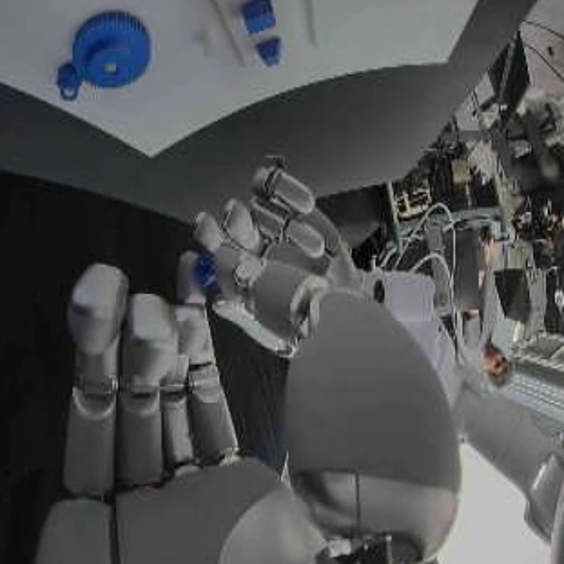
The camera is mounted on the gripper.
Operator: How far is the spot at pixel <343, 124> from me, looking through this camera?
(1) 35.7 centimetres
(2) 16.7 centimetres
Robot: 1
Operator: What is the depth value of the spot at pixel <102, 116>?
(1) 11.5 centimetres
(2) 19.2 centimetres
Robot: 2
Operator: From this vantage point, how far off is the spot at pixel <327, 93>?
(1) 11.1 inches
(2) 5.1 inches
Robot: 1
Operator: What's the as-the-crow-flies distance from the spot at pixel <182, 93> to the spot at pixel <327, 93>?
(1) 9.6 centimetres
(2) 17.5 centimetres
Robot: 2
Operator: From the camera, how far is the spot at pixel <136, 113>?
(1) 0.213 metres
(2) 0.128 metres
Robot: 1
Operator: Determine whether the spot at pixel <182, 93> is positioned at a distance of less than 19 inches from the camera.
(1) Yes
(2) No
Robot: 1
